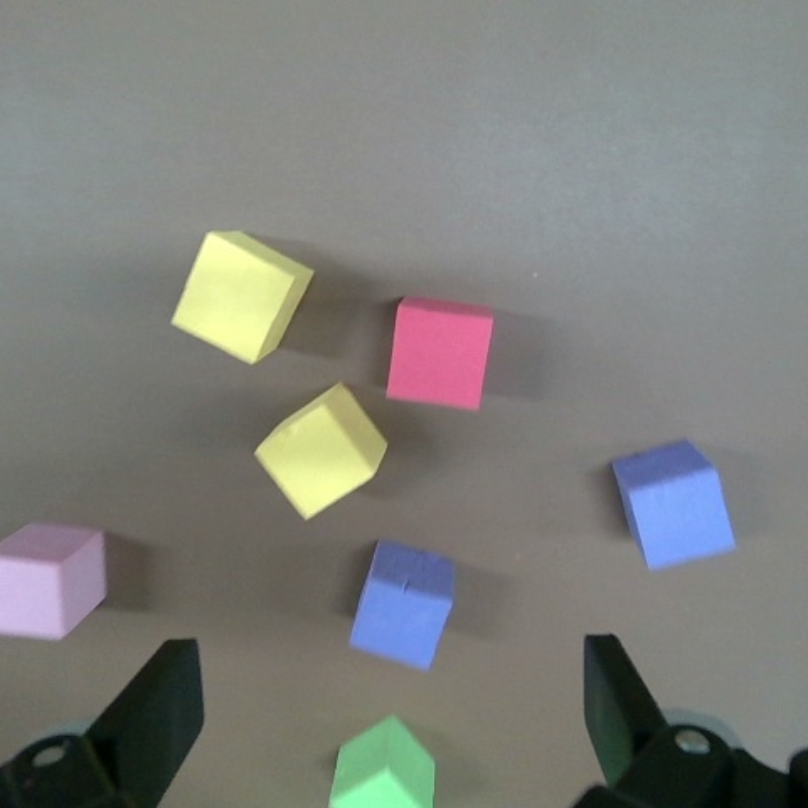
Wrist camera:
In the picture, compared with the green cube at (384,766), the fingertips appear higher.
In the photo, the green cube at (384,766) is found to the left of the gripper.
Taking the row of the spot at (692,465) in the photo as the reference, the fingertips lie below it.
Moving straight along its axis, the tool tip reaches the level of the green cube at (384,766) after 0.32 metres.
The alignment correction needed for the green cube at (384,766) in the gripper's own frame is 0.03 metres left and 0.26 metres down.
